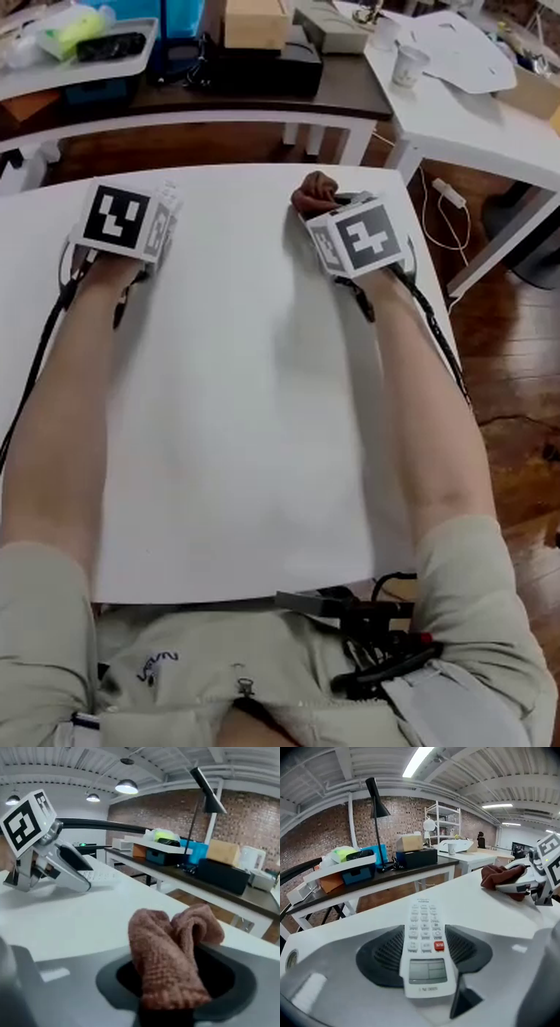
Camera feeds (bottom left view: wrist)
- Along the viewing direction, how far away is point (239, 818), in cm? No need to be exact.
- Roughly 139 centimetres from the viewpoint.
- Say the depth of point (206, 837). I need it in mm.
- That's 1978 millimetres.
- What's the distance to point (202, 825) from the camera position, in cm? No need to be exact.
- Maybe 209 centimetres.
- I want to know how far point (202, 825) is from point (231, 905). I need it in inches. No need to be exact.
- Estimated: 103 inches.
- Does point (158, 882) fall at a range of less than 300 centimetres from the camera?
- yep
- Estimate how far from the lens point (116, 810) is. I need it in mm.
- I'd say 5056 millimetres.
